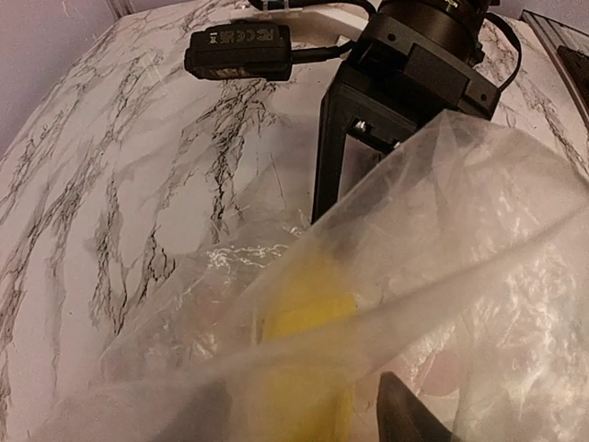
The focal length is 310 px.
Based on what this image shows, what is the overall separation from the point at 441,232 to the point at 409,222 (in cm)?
2.0

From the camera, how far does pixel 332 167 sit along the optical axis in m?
0.149

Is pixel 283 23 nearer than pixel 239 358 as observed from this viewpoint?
Yes

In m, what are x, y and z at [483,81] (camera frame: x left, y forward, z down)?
(-0.076, 0.103, -0.060)

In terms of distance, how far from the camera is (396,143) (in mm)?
140

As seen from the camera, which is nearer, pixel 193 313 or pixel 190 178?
pixel 193 313

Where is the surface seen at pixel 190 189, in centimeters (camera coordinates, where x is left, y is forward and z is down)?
(7.9, 21.4, -2.7)

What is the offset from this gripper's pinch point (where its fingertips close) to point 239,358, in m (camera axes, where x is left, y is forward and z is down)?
(0.033, 0.062, 0.017)

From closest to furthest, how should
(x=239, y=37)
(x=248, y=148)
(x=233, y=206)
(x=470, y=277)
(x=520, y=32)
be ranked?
1. (x=239, y=37)
2. (x=470, y=277)
3. (x=233, y=206)
4. (x=248, y=148)
5. (x=520, y=32)

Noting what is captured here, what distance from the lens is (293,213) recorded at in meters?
0.196

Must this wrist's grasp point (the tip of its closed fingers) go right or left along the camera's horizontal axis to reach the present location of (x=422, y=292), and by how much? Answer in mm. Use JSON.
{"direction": "right", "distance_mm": 65}

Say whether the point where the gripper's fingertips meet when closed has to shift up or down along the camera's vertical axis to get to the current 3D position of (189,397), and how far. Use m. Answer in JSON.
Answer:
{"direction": "down", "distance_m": 0.043}

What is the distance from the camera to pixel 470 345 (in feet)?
0.462

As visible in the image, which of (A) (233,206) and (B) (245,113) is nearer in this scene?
(A) (233,206)

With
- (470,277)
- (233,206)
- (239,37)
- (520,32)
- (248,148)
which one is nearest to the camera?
(239,37)

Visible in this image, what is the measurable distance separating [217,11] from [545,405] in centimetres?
53.8

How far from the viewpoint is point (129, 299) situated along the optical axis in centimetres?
18.0

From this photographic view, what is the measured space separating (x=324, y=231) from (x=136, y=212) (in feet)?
0.471

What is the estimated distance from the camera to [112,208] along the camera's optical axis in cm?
21.6

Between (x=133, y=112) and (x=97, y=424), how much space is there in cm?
27.6

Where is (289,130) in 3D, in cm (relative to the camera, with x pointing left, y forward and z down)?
(0.8, 22.9, -7.4)

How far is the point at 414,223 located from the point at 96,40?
593 millimetres

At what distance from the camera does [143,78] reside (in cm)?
29.9

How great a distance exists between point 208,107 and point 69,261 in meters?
0.177

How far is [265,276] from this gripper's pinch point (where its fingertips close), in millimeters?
91

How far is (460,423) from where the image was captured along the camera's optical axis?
125 mm

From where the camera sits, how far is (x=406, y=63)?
0.341 ft
